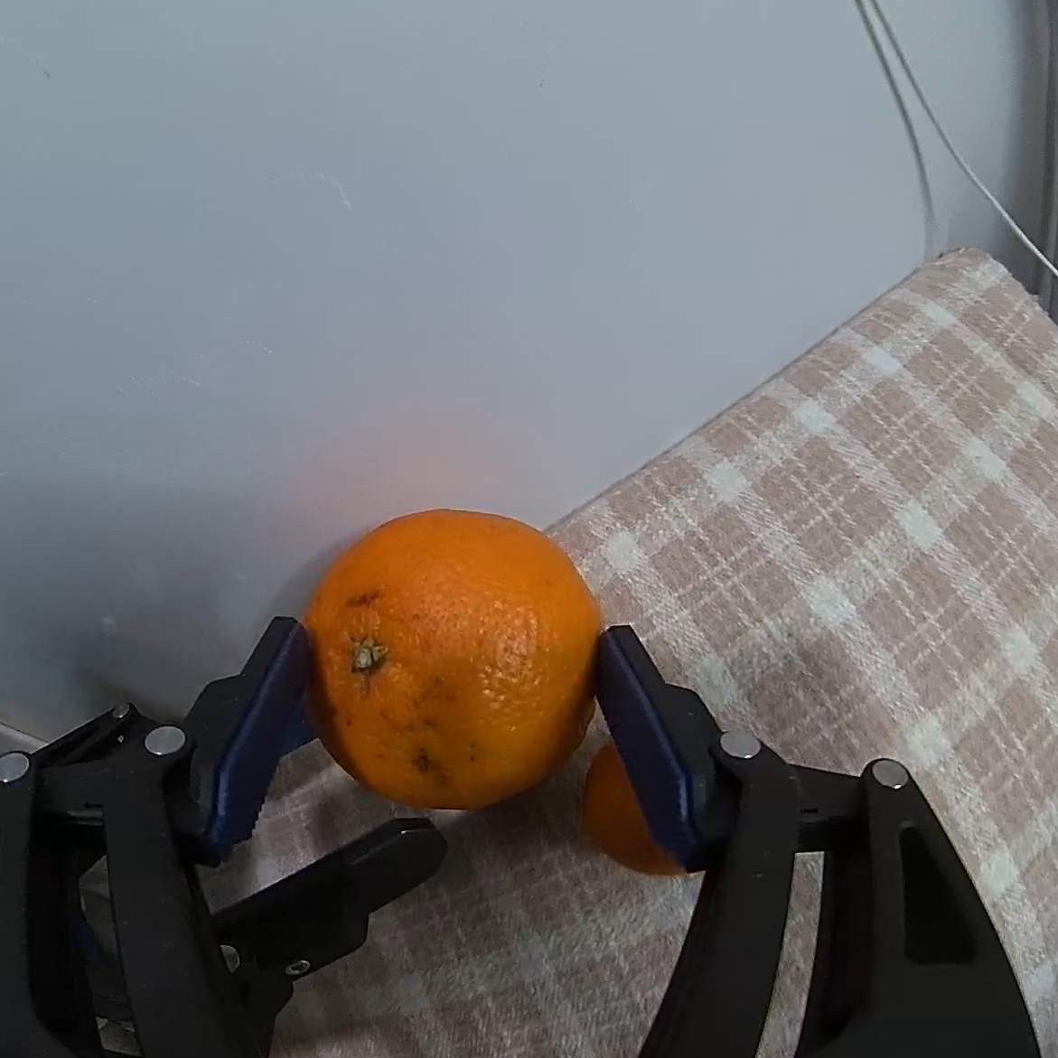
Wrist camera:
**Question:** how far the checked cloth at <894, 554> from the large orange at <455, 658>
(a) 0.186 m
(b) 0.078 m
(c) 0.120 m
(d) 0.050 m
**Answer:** c

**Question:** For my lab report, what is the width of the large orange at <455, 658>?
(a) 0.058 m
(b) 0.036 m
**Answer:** a

